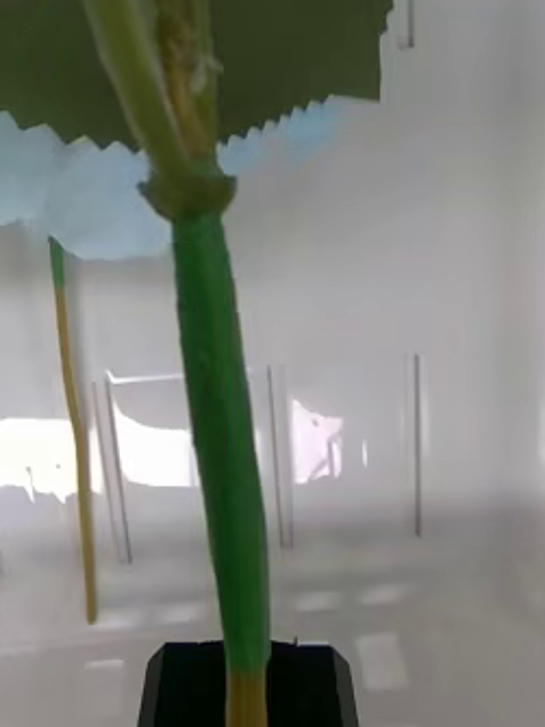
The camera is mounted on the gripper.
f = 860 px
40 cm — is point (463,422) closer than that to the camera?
yes
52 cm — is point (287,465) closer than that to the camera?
yes
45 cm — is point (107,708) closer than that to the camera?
yes
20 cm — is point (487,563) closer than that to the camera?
no
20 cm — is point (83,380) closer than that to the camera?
no
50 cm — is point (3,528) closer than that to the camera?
yes
